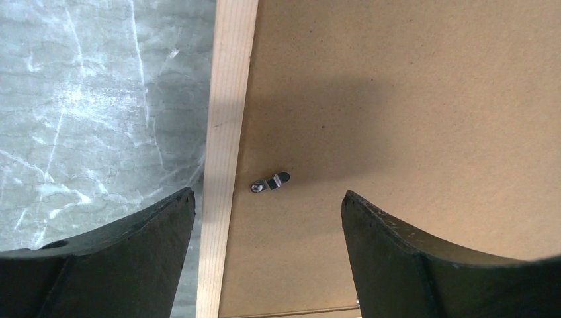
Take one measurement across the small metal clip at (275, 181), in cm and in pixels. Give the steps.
True span ≈ 2.3 cm
Edge pixels: (251, 190), (290, 176)
Span in pixels = √((290 − 251)² + (190 − 176)²) = 41 px
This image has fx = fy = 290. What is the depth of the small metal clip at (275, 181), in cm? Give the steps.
Depth = focal length × true span ÷ span in pixels = 290 × 2.3 ÷ 41 = 16.3 cm
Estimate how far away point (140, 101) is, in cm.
13.2
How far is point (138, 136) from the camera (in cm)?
14.0
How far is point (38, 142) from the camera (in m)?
0.132
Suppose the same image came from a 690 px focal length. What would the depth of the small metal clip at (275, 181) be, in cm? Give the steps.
Depth = focal length × true span ÷ span in pixels = 690 × 2.3 ÷ 41 = 38.7 cm
